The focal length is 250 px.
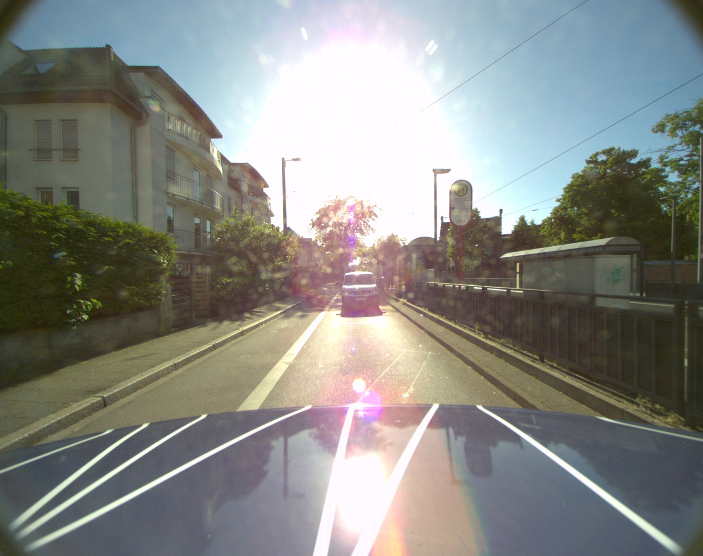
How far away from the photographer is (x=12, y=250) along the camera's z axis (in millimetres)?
3362

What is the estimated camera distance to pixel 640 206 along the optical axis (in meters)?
36.3

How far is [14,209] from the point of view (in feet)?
11.9

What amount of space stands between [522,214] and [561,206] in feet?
29.9

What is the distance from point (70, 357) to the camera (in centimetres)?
414

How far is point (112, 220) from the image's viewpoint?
33.2 feet

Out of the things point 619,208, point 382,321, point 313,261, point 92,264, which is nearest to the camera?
point 92,264

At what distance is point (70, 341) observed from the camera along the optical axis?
13.6 feet

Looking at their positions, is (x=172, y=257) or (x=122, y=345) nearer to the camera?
(x=122, y=345)

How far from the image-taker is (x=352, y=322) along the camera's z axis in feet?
29.5

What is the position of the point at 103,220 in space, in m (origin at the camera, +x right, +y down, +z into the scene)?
(-10.14, -2.46, 10.04)

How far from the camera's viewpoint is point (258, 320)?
946cm

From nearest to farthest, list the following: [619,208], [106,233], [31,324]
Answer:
[31,324] → [106,233] → [619,208]

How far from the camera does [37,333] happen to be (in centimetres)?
370

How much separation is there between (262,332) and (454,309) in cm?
590

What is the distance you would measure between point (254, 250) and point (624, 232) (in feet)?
141

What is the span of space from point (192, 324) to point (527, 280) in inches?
330

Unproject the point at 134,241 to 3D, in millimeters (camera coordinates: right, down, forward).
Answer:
(-4636, -838, 5230)

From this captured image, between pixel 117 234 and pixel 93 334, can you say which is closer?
pixel 93 334

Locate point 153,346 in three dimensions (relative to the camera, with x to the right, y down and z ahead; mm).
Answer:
(-4580, 1502, 5669)

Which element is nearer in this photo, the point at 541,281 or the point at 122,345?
the point at 541,281

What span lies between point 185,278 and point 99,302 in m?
2.60

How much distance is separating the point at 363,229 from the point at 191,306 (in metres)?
43.8
